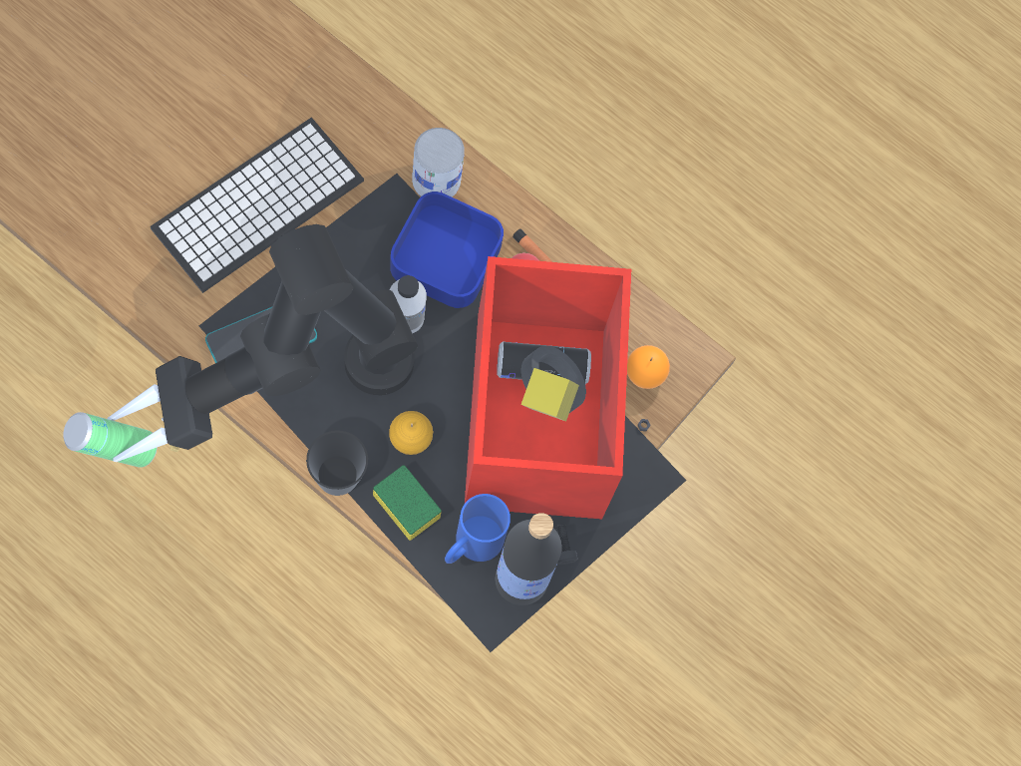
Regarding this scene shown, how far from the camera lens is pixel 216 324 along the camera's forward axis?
110.28 inches

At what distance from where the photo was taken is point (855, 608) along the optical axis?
367.0 cm

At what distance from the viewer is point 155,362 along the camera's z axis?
3723 millimetres

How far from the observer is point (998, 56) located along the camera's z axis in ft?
13.456

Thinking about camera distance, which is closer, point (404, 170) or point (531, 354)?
point (531, 354)

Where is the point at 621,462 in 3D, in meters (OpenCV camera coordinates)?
(0.149, 0.106, 2.549)

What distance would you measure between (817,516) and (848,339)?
381mm

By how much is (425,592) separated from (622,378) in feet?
3.761

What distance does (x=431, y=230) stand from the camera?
2.874 metres

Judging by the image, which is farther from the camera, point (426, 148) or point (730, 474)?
point (730, 474)

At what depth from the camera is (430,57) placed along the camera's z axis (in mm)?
3992

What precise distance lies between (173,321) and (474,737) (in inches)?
44.51

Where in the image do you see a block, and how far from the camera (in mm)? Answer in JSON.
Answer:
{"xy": [549, 394], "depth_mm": 2610}

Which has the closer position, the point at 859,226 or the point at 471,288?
the point at 471,288

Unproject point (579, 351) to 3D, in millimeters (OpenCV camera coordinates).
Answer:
(101, -46, 2777)

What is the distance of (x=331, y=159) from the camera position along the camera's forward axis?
2886 mm

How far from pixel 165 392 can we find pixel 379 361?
305 millimetres

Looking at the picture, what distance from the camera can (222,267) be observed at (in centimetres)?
281.7
